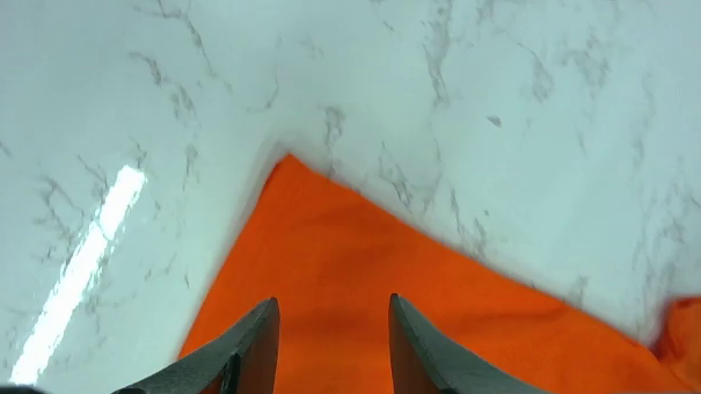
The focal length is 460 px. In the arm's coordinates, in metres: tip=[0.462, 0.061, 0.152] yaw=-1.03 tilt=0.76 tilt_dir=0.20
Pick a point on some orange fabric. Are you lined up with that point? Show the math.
Orange fabric: pixel (315, 248)
Where the gripper would land, going straight down: (267, 249)
Gap right in the image: about 0.030 m
Gap up in the image: about -0.001 m
Image right, in the arm's axes = (cos(yaw), sin(yaw)) = (cos(-1.03), sin(-1.03)) = (0.515, -0.857)
Image up, in the arm's axes = (-sin(yaw), cos(yaw)) = (0.857, 0.515)
Move = gap right * image right + gap up * image up = 0.030 * (0.515, -0.857) + (-0.001) * (0.857, 0.515) = (0.015, -0.026) m
New position = tip + move = (0.462, 0.061) + (0.015, -0.026) = (0.477, 0.035) m
Length of the move = sqrt(0.015^2 + (-0.026)^2) = 0.030 m
Lined up (within 0.02 m)? 0.030 >= 0.02, so no
